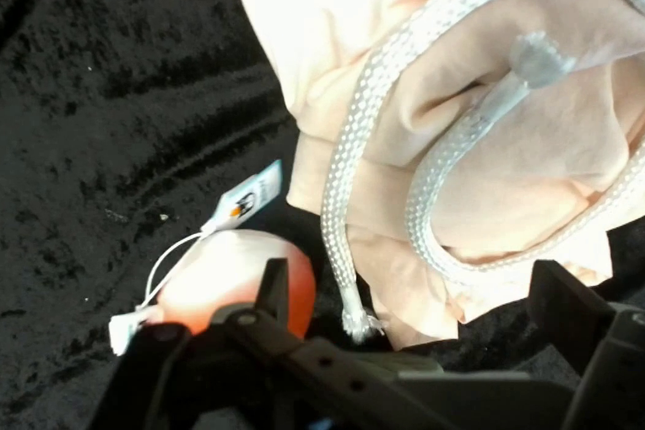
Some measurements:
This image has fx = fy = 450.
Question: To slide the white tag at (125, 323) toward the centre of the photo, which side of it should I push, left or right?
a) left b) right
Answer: a) left

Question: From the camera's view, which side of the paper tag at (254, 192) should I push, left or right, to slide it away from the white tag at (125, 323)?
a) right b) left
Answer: b) left

